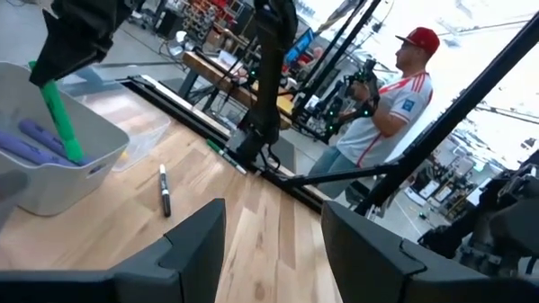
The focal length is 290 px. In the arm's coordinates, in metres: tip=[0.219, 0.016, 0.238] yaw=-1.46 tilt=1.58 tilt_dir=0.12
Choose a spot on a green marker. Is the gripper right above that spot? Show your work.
Green marker: pixel (60, 121)
Where the gripper would land: below the picture
Gap right in the picture ~ -0.206 m
Gap up in the picture ~ 0.266 m
Picture right, in the arm's axes = (cos(yaw), sin(yaw)) = (cos(-1.46), sin(-1.46)) = (0.111, -0.994)
Picture up, in the arm's axes = (-sin(yaw), cos(yaw)) = (0.994, 0.111)
Move = gap right * picture right + gap up * picture up = -0.206 * (0.111, -0.994) + 0.266 * (0.994, 0.111) = (0.242, 0.234) m
New position = tip + move = (0.219, 0.016) + (0.242, 0.234) = (0.461, 0.250) m
Length of the move = sqrt(0.242**2 + 0.234**2) = 0.337 m
Lined up (within 0.02 m)? 0.337 >= 0.02, so no
